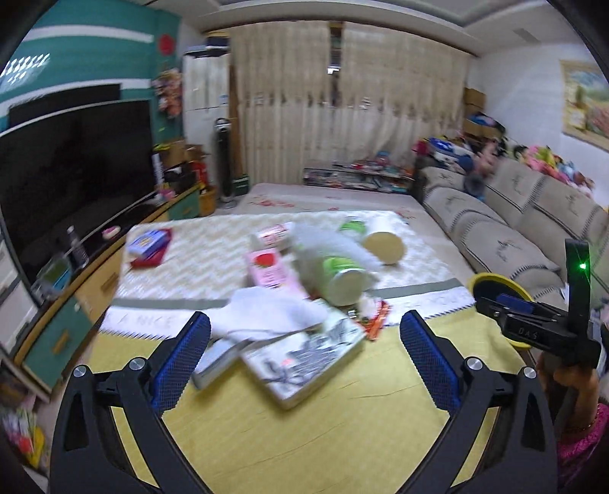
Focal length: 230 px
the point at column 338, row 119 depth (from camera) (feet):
8
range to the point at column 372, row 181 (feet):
8
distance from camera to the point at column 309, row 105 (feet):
8
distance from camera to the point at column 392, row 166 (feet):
8
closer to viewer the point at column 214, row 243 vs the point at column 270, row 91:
point at column 214, row 243
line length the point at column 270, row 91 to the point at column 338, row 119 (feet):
3
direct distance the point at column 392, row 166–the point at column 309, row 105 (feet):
4
